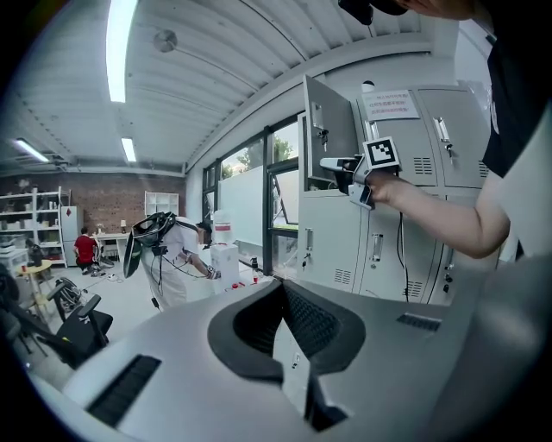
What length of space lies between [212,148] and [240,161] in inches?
31.39

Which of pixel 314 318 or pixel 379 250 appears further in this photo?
pixel 379 250

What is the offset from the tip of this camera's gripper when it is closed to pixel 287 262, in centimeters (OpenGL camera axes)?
(13.4, -56.5, -165.8)

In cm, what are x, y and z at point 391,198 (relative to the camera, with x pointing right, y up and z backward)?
(24.7, 4.3, -23.0)

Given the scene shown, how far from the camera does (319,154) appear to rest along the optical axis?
362 mm

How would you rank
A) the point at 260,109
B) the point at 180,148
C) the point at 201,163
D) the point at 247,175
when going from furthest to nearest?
the point at 201,163, the point at 180,148, the point at 247,175, the point at 260,109

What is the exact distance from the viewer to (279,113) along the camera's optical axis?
1.48m

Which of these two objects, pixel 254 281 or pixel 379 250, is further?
pixel 254 281

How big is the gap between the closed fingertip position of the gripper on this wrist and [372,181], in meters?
0.28

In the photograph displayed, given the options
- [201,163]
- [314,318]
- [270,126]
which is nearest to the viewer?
[314,318]

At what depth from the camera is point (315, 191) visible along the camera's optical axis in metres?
0.59

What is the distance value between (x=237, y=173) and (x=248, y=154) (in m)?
0.44

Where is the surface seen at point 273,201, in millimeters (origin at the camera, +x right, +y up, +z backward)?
(-53, 248, -1851)

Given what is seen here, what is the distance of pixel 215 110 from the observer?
5.152 feet

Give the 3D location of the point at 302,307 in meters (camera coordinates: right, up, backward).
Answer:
(0.017, -0.061, -0.079)

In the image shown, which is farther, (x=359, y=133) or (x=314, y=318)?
(x=359, y=133)

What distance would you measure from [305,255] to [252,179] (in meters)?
1.73

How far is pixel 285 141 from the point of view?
1.68 meters

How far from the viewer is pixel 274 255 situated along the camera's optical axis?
74.04 inches

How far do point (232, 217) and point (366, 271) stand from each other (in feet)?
5.24

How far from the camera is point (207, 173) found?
337.1 cm

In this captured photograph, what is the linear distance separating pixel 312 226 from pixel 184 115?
8.490ft

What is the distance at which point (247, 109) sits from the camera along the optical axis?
1.45m

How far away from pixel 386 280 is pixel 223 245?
167.3 centimetres

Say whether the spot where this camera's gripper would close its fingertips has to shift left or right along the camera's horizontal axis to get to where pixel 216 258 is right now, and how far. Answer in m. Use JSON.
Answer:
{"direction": "left", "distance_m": 0.791}

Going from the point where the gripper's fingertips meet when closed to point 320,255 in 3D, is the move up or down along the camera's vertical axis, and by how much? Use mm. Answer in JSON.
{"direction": "down", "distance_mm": 116}

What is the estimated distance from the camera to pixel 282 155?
1.73m
